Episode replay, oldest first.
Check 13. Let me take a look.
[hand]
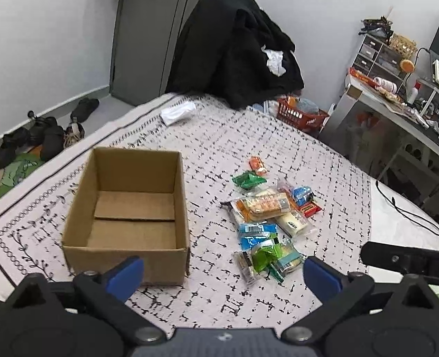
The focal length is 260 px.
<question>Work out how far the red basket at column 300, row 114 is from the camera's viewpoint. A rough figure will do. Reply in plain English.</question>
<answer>Close to 30in.</answer>
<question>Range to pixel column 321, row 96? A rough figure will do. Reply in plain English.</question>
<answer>I'd say 42in.</answer>
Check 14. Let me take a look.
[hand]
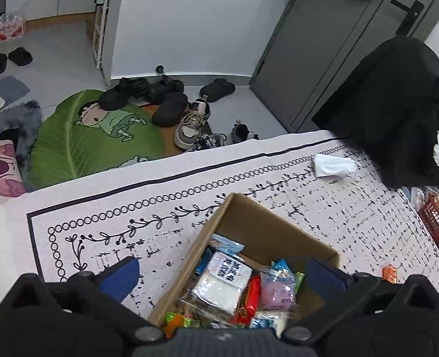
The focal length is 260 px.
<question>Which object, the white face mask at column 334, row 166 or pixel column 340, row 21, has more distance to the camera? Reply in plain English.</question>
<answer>Pixel column 340, row 21 is further away.</answer>
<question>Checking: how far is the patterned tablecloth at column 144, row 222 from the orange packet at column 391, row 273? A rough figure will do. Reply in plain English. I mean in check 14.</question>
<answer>Roughly 17in in a straight line.</answer>
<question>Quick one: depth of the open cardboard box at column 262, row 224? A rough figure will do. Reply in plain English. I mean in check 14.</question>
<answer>It's 12in away.</answer>
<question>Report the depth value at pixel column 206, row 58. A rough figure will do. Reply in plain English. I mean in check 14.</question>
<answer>The camera is 53in from pixel column 206, row 58.</answer>
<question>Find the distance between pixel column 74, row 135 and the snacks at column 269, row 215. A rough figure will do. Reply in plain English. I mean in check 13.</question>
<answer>They're about 41in apart.</answer>
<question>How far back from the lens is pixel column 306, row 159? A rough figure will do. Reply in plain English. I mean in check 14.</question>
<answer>Looks like 21in.</answer>
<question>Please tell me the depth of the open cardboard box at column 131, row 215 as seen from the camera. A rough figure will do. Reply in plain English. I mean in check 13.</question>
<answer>About 16in.</answer>
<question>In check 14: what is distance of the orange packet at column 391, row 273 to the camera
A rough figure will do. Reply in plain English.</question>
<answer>It's roughly 15in from the lens.</answer>
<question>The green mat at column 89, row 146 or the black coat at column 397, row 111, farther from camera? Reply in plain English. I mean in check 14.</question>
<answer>It would be the green mat.</answer>
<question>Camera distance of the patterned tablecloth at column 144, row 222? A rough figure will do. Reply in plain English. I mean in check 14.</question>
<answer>It's roughly 13in from the lens.</answer>
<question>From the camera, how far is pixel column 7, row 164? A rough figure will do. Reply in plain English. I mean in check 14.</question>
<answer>It's roughly 25in from the lens.</answer>
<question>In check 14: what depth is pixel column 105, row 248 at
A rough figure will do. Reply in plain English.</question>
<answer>It's roughly 12in from the lens.</answer>
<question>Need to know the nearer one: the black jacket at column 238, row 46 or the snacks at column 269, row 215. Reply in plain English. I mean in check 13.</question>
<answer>The closer one is the snacks.</answer>
